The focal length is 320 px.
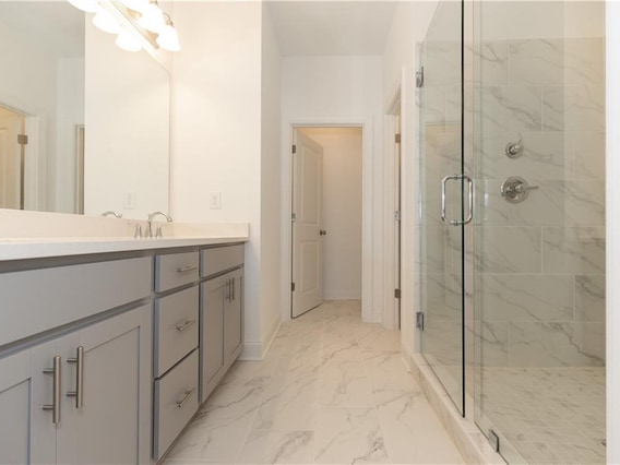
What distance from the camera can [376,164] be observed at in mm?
3015

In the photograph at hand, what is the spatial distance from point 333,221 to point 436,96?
104 inches

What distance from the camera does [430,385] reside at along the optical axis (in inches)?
60.4

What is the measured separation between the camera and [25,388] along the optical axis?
60 cm

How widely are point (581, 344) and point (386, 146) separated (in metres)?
2.06

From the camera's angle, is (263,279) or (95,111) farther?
(263,279)

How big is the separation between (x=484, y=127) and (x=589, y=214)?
80 cm

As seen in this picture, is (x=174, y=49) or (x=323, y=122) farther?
(x=323, y=122)

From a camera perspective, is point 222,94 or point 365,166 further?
point 365,166

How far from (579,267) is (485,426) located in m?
1.08

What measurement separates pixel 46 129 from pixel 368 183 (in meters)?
2.37

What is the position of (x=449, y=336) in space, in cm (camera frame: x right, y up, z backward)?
(68, -51, -152)

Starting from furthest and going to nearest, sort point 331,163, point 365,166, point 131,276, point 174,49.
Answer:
point 331,163 → point 365,166 → point 174,49 → point 131,276

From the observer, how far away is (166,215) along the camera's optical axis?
1950mm

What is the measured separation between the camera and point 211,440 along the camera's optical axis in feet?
4.26

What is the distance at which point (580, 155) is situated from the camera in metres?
1.60

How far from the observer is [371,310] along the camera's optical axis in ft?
9.99

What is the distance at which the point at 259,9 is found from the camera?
2191 millimetres

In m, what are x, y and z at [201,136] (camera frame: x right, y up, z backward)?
(-0.74, 0.65, -2.20)

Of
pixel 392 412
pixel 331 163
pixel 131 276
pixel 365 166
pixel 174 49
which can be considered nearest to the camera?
pixel 131 276

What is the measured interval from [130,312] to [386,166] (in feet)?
8.25

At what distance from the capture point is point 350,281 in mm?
4172

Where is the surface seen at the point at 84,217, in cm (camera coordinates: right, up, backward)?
(-96, 6, -141)
